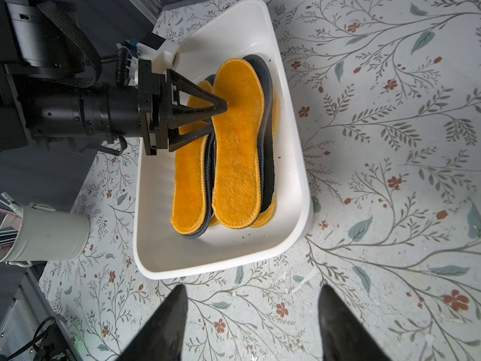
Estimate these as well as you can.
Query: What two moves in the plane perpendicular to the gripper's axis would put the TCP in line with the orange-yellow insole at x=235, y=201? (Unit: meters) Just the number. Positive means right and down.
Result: (-0.025, 0.076)
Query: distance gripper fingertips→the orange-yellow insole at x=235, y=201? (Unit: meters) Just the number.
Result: 0.192
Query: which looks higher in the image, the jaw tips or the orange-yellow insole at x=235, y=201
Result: the orange-yellow insole at x=235, y=201
